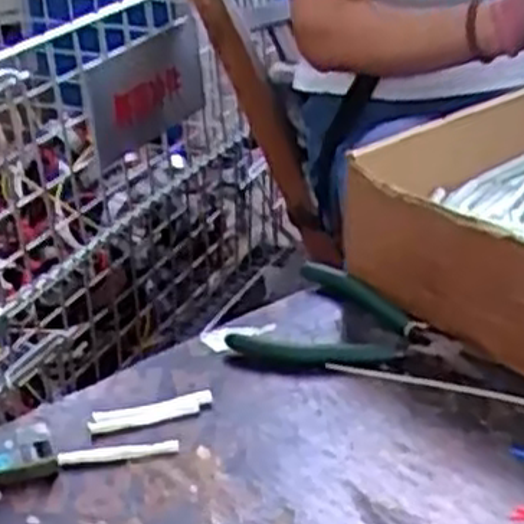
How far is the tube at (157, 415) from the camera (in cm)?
53.7
